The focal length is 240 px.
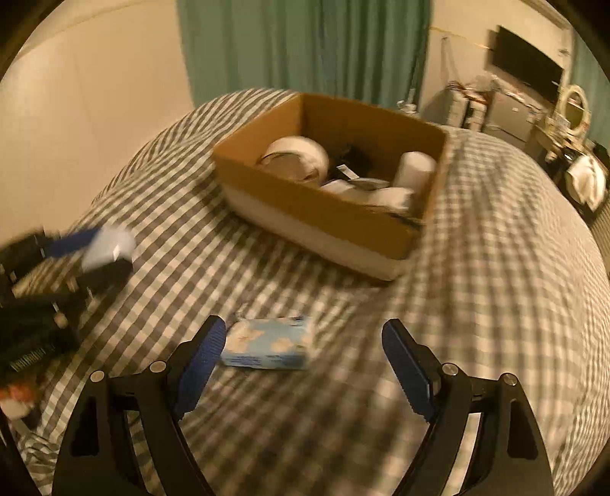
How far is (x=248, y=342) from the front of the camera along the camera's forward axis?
165 mm

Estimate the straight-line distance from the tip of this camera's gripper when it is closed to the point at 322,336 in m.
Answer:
0.072

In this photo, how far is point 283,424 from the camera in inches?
4.28

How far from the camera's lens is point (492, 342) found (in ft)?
0.328

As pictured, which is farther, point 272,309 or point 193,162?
point 193,162

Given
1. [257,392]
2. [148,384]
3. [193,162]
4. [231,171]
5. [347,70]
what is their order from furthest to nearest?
[347,70], [193,162], [231,171], [257,392], [148,384]

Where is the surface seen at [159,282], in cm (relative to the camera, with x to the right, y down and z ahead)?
(-13.7, 2.5, 18.9)

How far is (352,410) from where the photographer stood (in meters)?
0.104

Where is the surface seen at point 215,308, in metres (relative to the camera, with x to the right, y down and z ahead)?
(-0.089, 0.052, 0.217)

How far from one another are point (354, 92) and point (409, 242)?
2.209m

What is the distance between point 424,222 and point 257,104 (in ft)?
1.228

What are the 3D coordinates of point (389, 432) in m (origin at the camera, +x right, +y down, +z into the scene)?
(0.041, 0.086, 0.085)

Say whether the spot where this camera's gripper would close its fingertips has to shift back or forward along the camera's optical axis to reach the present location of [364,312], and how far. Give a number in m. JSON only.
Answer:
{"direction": "forward", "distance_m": 0.068}

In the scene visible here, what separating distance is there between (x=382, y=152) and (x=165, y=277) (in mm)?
305

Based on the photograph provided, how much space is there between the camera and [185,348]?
78 millimetres

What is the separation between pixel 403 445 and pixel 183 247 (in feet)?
0.802

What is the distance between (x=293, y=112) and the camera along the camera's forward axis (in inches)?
11.26

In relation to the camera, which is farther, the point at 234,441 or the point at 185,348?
the point at 234,441

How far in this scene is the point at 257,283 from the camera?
245 mm

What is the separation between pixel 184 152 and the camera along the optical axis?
0.905 feet

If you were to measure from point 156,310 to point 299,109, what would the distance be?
310mm

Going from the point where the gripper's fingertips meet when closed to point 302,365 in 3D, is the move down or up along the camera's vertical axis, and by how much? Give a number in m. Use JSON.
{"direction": "down", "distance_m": 0.041}

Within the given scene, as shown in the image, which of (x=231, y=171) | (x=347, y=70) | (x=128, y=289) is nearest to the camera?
(x=128, y=289)

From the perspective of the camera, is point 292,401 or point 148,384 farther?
point 292,401

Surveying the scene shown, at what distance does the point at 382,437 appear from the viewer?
0.084 metres

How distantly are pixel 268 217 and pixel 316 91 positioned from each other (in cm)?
202.3

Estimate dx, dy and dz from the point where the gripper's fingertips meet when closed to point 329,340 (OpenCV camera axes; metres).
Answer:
(0.019, 0.032, 0.052)
